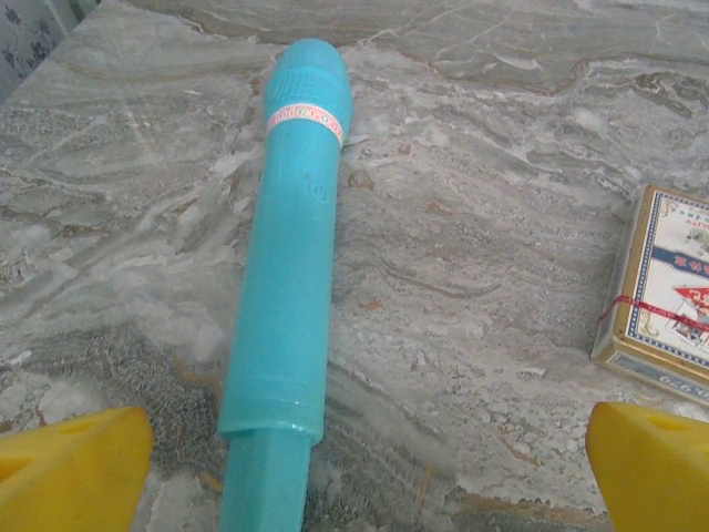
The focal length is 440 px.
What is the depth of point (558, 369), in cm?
16.0
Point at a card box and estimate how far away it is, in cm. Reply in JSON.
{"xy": [664, 290], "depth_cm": 15.7}
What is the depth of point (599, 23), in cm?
32.1
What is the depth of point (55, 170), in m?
0.237
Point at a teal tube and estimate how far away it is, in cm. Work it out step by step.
Location: (291, 278)
Edges: (243, 283), (330, 291)
Apparent size = sqrt((330 - 243)^2 + (291 - 283)^2) = 87 px
Real size ≈ 3.1 cm
Distance from the camera = focal length * real size / apparent size = 440 * 3.1 / 87 = 15.7 cm
